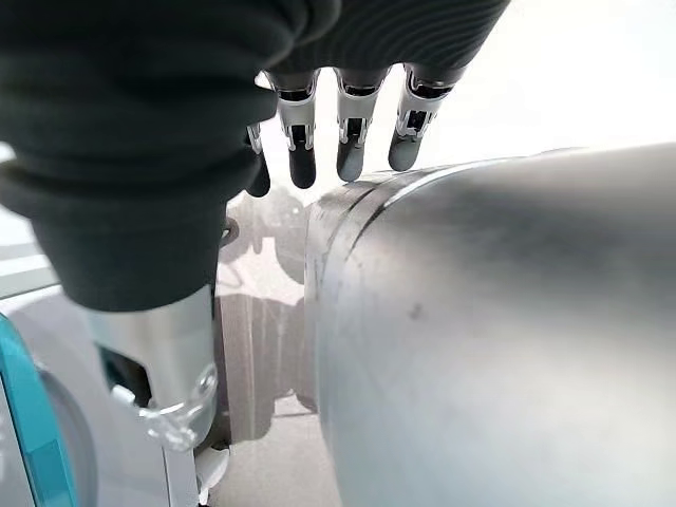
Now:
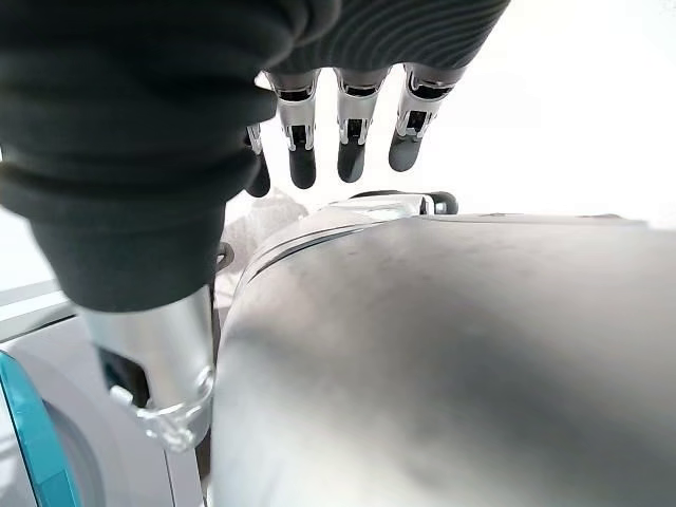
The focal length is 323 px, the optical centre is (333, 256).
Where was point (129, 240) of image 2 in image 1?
on the gripper
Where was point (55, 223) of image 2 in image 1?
on the gripper
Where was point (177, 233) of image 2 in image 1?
on the gripper
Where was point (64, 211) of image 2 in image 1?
on the gripper
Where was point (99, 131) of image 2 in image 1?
on the gripper
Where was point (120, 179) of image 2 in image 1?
on the gripper
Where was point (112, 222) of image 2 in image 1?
on the gripper
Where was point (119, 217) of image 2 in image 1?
on the gripper
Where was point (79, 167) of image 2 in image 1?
on the gripper
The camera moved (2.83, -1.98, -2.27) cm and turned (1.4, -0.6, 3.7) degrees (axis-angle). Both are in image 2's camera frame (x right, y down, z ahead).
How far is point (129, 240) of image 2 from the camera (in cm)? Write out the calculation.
Same point in image 1: it moves with the camera, so can't triangulate
Estimated depth: about 5.0 cm
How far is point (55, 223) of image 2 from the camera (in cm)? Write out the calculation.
Same point in image 1: it moves with the camera, so can't triangulate
Estimated depth: about 4.6 cm
